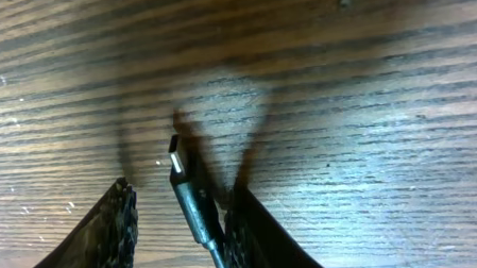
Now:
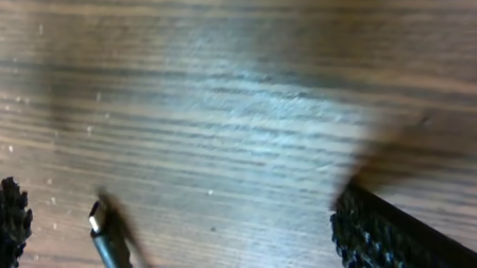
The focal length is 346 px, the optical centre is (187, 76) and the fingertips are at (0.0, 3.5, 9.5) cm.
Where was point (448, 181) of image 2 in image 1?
[414, 72]
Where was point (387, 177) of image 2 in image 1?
[341, 88]
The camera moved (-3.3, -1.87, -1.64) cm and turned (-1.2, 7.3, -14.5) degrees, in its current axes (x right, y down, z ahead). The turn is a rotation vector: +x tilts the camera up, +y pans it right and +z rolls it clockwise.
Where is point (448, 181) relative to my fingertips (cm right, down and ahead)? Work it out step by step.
Same point in image 1: (414, 72)
Lens distortion: small
With the camera's turn undone = (414, 72) rotated by (1.2, -7.3, 14.5) degrees = (351, 113)
Shift in x = 351 - 448 = -97 px
Pixels from centre = 351 - 187 = 164 px
Depth = (focal length · move right - pixels from centre · move ahead) / shift = (346 · (-3.3) - 164 · (-1.64)) / (-97) = (-1141.8 - (-268.96)) / (-97) = -872.84 / (-97) = 9.0 cm
Right of the camera = (x - centre x) · depth / focal length = (448 - 187) · 9.0 / 346 = 6.8 cm
Down from the camera = (y - centre y) · depth / focal length = (181 - 76) · 9.0 / 346 = 2.7 cm
Offset = (right, down, depth) - fingertips = (6.8, 2.7, 9.0) - (0.0, 3.5, 9.5) = (6.8, -0.8, -0.5) cm
Is that point where the fingertips would close? no
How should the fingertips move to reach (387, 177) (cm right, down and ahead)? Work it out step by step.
Same point in image 1: (341, 88)
Lens distortion: small
With the camera's turn undone = (341, 88) rotated by (1.2, -7.3, 14.5) degrees = (284, 111)
Shift in x = 284 - 387 = -103 px
Pixels from centre = 284 - 187 = 97 px
Depth = (focal length · move right - pixels from centre · move ahead) / shift = (346 · (-3.3) - 97 · (-1.64)) / (-103) = (-1141.8 - (-159.08)) / (-103) = -982.72 / (-103) = 9.5 cm
Right of the camera = (x - centre x) · depth / focal length = (387 - 187) · 9.5 / 346 = 5.5 cm
Down from the camera = (y - centre y) · depth / focal length = (177 - 76) · 9.5 / 346 = 2.8 cm
Offset = (right, down, depth) - fingertips = (5.5, 2.8, 9.5) - (0.0, 3.5, 9.5) = (5.5, -0.7, 0.0) cm
Is that point where the fingertips would close? no
